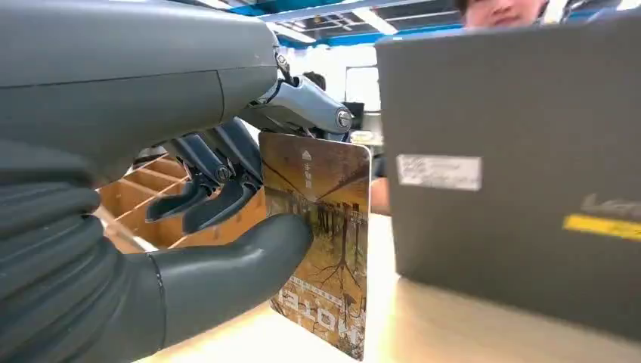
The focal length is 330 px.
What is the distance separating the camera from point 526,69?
204 millimetres

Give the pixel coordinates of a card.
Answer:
(326, 242)

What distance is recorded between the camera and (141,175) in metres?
0.40

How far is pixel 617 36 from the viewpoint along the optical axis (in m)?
0.18

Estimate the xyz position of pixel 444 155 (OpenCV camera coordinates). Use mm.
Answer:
(97, -23, 264)

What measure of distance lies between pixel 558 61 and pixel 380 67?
114 millimetres

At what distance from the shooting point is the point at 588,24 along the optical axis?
0.585ft

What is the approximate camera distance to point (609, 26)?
0.574 ft

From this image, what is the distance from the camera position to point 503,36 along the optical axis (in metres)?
0.20

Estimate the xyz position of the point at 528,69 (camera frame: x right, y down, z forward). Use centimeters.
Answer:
(12.9, -7.2, 20.4)

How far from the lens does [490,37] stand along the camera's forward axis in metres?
0.20

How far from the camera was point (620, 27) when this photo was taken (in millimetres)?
173
